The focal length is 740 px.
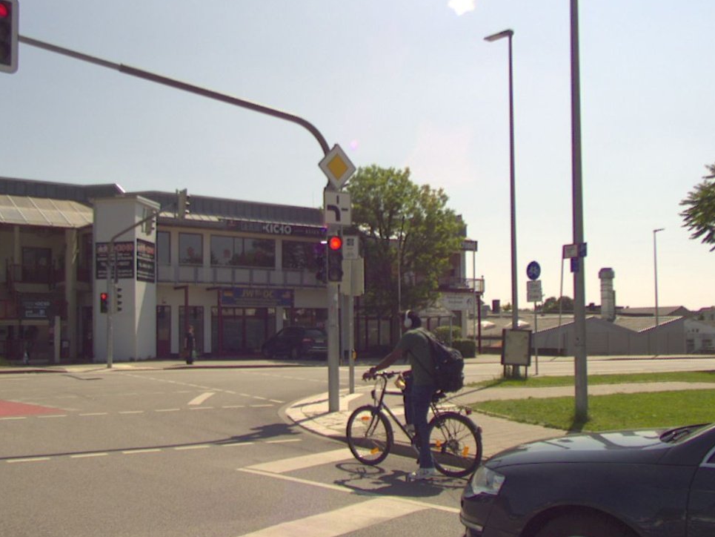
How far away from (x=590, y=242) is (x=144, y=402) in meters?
9.03

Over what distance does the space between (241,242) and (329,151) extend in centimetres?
3332

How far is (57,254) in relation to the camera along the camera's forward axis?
41942 mm

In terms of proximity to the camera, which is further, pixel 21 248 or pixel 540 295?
pixel 21 248

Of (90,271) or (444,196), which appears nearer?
(90,271)

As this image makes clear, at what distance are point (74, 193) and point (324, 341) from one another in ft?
52.1

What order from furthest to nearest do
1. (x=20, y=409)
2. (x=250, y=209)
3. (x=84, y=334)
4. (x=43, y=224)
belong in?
(x=250, y=209) > (x=84, y=334) > (x=43, y=224) > (x=20, y=409)

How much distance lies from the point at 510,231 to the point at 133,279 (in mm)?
20657

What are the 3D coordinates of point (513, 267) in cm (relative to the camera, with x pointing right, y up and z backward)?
(403, 0, -1996)

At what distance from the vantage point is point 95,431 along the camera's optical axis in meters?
10.6

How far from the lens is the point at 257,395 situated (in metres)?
16.5

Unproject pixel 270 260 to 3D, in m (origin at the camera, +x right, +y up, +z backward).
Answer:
(-6.12, 0.53, -51.04)

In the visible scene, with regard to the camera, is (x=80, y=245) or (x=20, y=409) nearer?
(x=20, y=409)

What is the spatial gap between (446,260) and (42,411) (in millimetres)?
34693

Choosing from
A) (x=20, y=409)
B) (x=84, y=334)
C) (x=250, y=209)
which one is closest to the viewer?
(x=20, y=409)

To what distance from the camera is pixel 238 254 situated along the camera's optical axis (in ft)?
162

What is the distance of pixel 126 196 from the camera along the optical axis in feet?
130

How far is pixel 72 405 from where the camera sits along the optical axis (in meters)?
13.8

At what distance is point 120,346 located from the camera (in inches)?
1347

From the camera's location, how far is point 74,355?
35.9 metres

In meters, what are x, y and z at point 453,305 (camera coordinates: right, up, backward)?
(6.31, -2.46, -50.64)

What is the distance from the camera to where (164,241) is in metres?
44.9

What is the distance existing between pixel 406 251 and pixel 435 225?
2313mm
